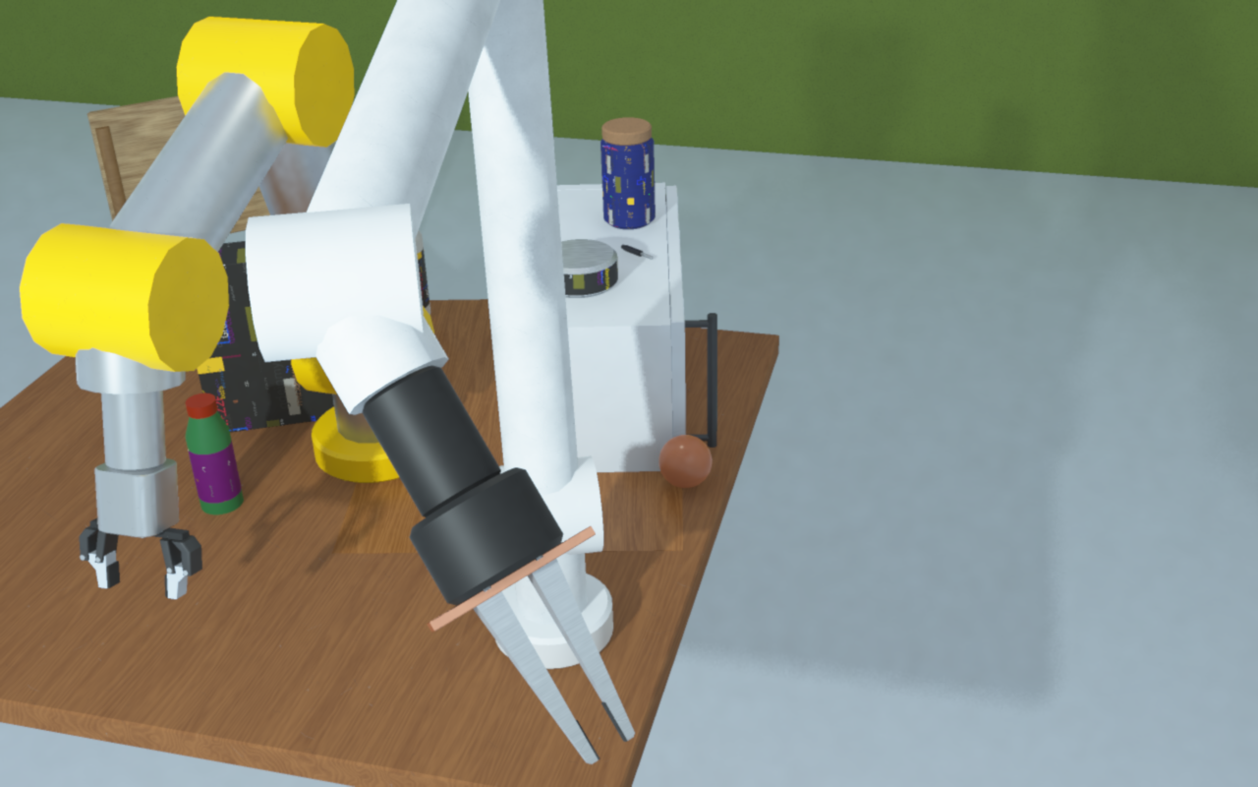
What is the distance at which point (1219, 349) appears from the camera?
3.54 m

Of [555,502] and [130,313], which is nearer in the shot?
[130,313]

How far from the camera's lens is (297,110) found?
1.19m

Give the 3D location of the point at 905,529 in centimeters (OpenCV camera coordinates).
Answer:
(58.4, 28.7, 290.4)

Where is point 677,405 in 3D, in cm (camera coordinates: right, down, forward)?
(5.2, 1.3, 147.5)

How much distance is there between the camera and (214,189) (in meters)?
1.14

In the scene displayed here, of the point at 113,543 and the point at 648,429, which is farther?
the point at 648,429

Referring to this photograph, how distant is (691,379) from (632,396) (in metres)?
0.23

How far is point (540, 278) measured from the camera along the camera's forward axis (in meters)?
1.11

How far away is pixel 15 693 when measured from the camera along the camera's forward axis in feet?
4.03

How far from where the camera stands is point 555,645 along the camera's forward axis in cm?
121.7

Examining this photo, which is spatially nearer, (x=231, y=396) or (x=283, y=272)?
(x=283, y=272)

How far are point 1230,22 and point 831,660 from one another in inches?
109.02

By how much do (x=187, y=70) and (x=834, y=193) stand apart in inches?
137.66

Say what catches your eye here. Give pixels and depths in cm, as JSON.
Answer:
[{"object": "jar", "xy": [628, 173], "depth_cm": 159.0}, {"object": "bottle", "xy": [212, 456], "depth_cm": 142.4}]

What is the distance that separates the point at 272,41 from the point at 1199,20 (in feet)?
12.45

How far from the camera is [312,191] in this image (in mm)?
1293

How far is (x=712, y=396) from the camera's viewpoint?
1.50 metres
